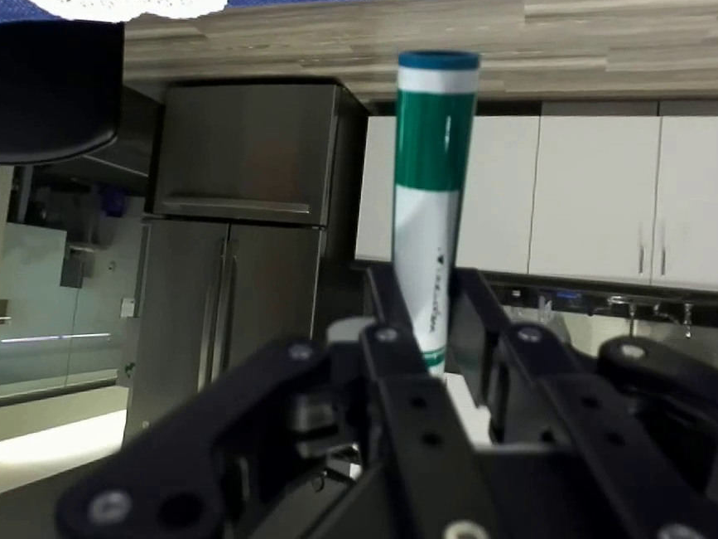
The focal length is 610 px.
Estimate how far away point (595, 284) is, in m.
2.773
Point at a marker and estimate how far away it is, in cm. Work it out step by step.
Location: (434, 141)
Endpoints: (393, 210), (460, 214)
Apparent size = √((460 - 393)² + (214 - 210)²) = 67 px
Real size ≈ 1.7 cm
Distance from the camera = focal length × real size / apparent size = 610 × 1.7 / 67 = 15.5 cm
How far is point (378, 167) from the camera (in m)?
3.134
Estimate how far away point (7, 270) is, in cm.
502.6
